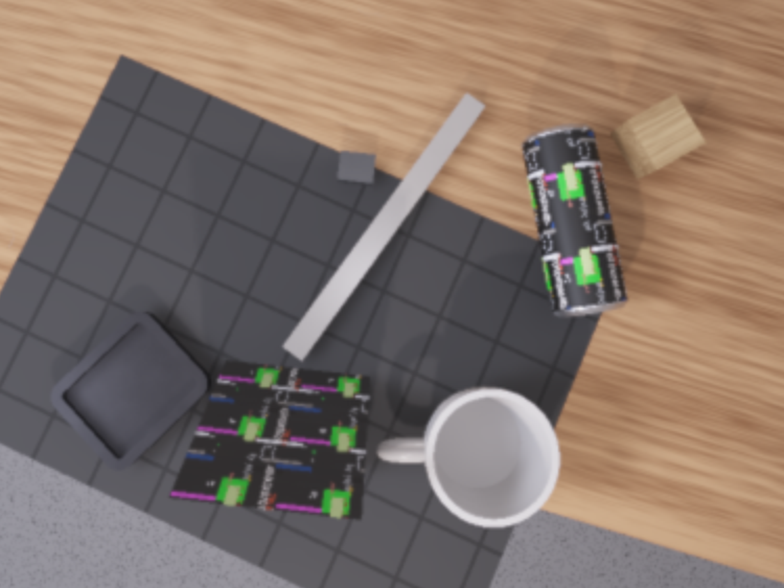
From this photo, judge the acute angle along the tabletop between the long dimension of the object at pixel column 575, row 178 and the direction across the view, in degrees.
Around 81°.
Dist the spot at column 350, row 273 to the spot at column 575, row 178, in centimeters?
Around 17.5 centimetres.
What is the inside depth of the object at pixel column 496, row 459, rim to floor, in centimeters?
Around 6.8 centimetres.
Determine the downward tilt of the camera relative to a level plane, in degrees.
Around 87°.
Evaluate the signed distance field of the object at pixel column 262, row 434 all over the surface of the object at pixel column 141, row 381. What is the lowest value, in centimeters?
Around 0.9 centimetres.
